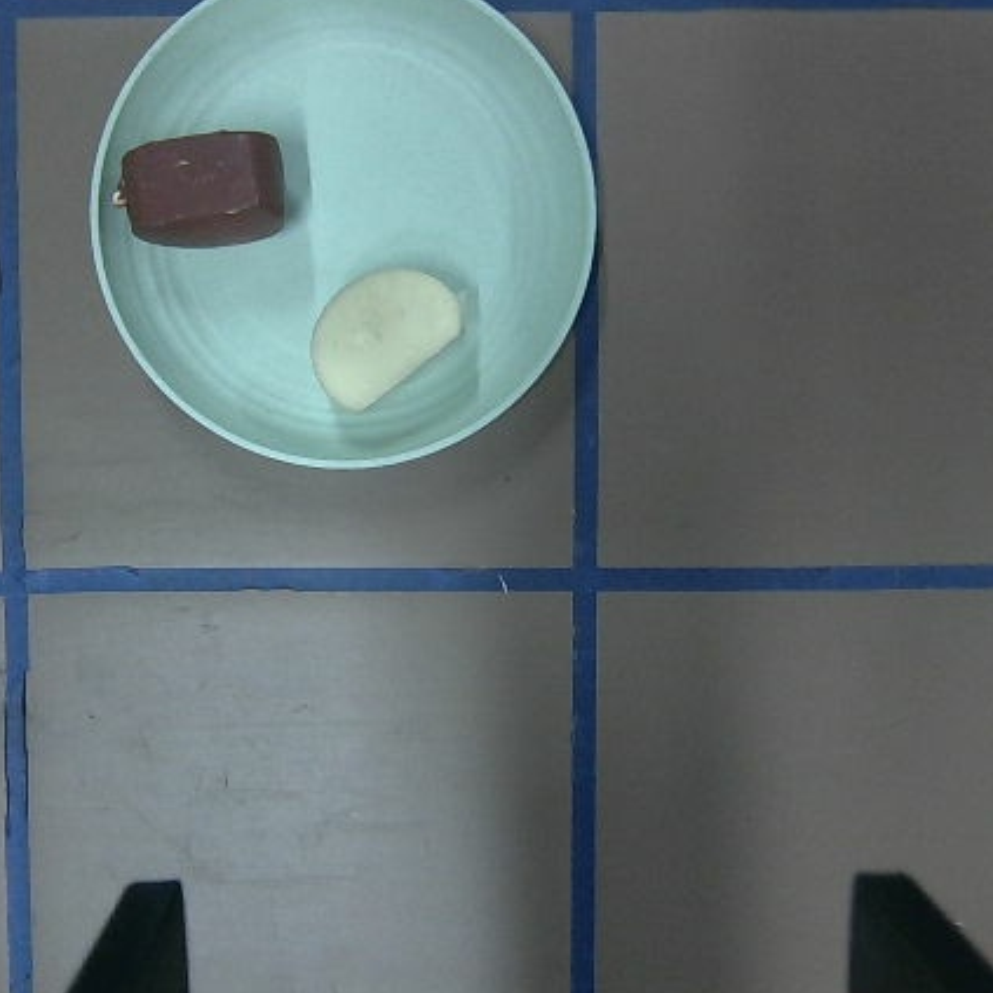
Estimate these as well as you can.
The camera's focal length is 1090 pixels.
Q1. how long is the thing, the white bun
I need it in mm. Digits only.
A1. 60

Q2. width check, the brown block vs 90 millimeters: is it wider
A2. nope

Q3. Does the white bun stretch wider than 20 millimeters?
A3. yep

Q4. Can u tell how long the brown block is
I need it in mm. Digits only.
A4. 58

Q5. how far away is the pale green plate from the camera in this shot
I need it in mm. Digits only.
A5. 416

